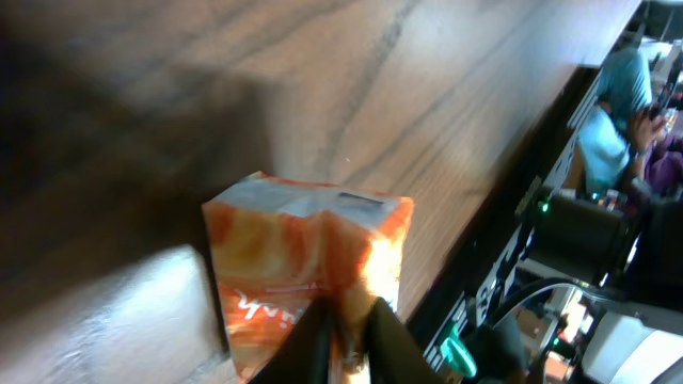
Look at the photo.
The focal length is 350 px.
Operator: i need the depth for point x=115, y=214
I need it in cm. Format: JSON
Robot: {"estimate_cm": 8.2}
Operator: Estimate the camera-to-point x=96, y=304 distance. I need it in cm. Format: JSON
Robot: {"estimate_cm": 8.5}
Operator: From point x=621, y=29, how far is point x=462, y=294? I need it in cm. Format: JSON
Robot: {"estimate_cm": 49.8}
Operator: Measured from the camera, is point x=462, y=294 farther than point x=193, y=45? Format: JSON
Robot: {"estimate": true}
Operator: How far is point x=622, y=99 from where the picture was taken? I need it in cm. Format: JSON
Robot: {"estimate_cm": 135.0}
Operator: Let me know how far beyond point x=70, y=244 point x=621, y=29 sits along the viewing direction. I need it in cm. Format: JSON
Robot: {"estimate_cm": 41.5}
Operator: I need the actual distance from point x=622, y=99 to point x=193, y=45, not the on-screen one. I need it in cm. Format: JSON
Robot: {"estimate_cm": 173.2}
